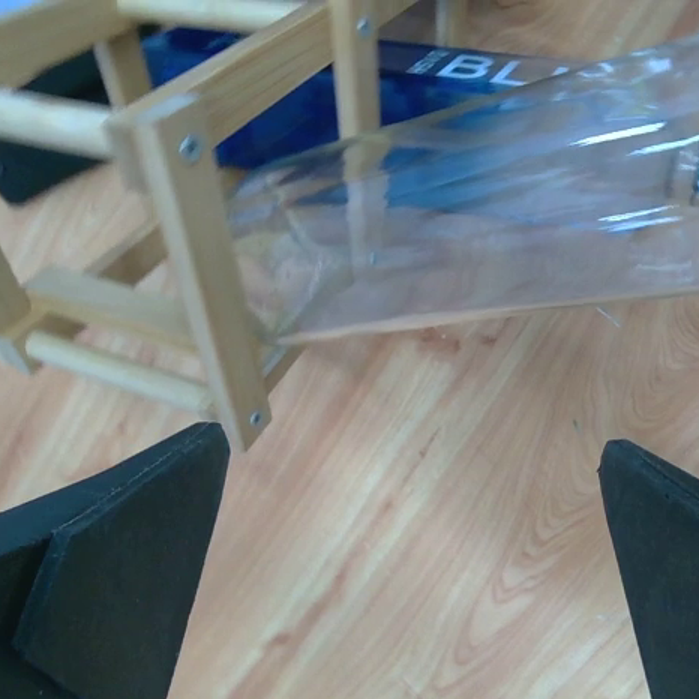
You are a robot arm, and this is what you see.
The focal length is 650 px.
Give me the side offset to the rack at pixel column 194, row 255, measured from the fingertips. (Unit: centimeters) 6.4 cm left
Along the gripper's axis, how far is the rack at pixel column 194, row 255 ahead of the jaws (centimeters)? around 6.1 cm
